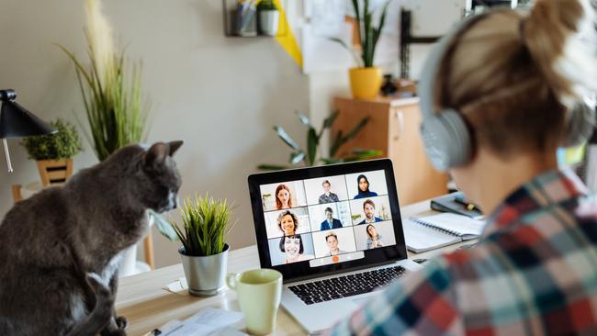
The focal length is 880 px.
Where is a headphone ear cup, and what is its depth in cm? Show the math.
Pixel: (446, 140)
Edge pixels: (440, 111), (452, 167)
Size in the image = √((452 − 440)² + (167 − 111)²) = 57 px
Physical size ≈ 8.9 cm
Depth = focal length × physical size / size in the image = 880 × 8.9 / 57 = 137.4 cm
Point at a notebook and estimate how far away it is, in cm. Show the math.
Pixel: (439, 230)
Edge pixels: (404, 235), (484, 225)
Size in the image = √((484 − 404)² + (235 − 225)²) = 81 px
Physical size ≈ 20.7 cm
Depth = focal length × physical size / size in the image = 880 × 20.7 / 81 = 224.9 cm
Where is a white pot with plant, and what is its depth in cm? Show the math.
Pixel: (204, 243)
Edge pixels: (204, 296), (206, 195)
Size in the image = √((206 − 204)² + (296 − 195)²) = 101 px
Physical size ≈ 21.8 cm
Depth = focal length × physical size / size in the image = 880 × 21.8 / 101 = 189.9 cm
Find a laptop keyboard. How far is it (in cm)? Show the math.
Pixel: (346, 285)
Edge pixels: (297, 296), (405, 272)
Size in the image = √((405 − 297)² + (296 − 272)²) = 111 px
Physical size ≈ 24.2 cm
Depth = focal length × physical size / size in the image = 880 × 24.2 / 111 = 191.9 cm
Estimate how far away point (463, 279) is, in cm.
126.6
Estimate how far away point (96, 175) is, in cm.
161.1
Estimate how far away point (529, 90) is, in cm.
130.8
